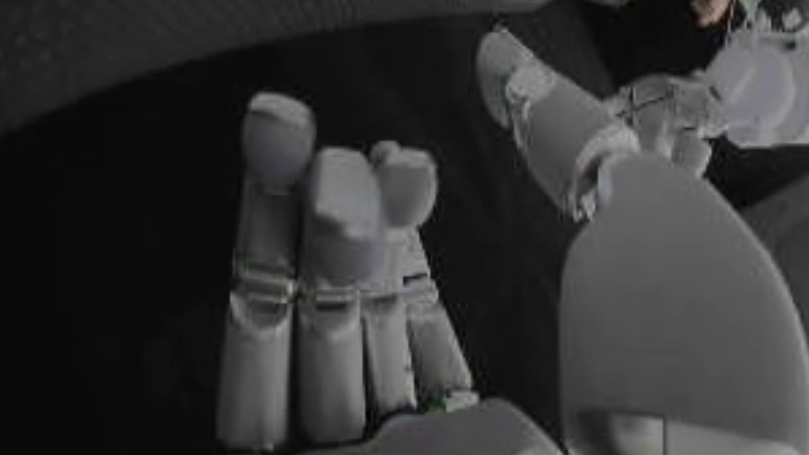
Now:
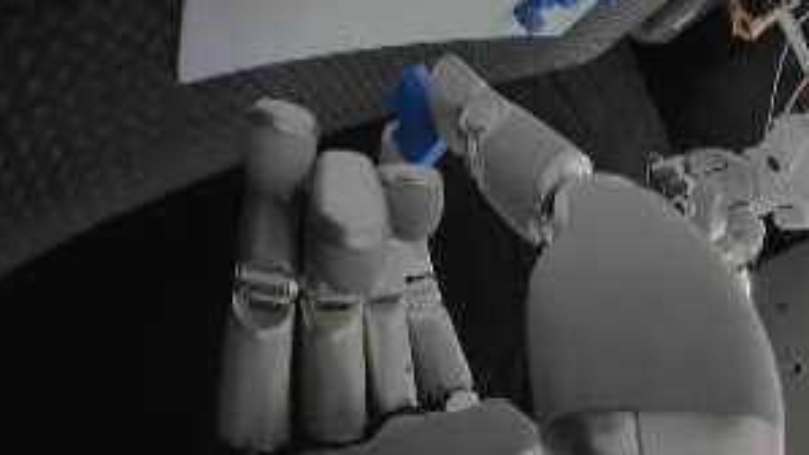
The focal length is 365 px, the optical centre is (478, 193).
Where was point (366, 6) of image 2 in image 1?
out of view
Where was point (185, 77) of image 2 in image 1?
out of view
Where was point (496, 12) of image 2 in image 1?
out of view
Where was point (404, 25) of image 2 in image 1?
out of view
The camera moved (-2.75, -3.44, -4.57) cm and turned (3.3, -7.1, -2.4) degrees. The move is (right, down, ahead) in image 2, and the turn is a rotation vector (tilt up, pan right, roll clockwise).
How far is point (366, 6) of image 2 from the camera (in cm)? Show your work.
In image 1: out of view, so can't triangulate
Estimated depth: about 16.1 cm
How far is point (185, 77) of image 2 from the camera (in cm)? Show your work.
In image 1: out of view, so can't triangulate
Estimated depth: about 11.6 cm
